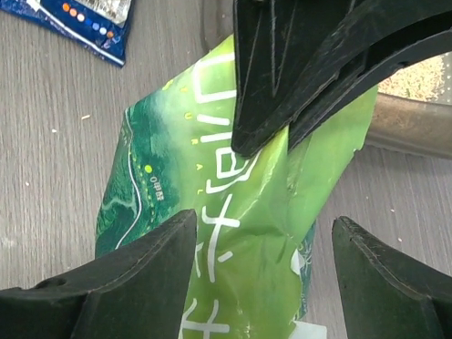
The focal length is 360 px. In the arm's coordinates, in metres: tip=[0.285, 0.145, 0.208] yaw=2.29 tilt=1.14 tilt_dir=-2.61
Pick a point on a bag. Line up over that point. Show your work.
Bag: pixel (241, 198)
Going straight down, the gripper lands at: (254, 224)
Error right in the picture ≈ -0.004 m
Error up in the picture ≈ 0.012 m
Picture right, in the arm's axes = (cos(yaw), sin(yaw)) = (cos(2.29), sin(2.29)) = (-0.659, 0.752)
Picture up, in the arm's axes = (-sin(yaw), cos(yaw)) = (-0.752, -0.659)
Move = error right × picture right + error up × picture up = -0.004 × (-0.659, 0.752) + 0.012 × (-0.752, -0.659) = (-0.006, -0.011) m
Target = tip + move = (0.285, 0.145) + (-0.006, -0.011) = (0.279, 0.134) m
Length of the move = √((-0.006)² + (-0.011)²) = 0.013 m
Lined up before the move (within 0.02 m)? 0.013 < 0.02, so yes
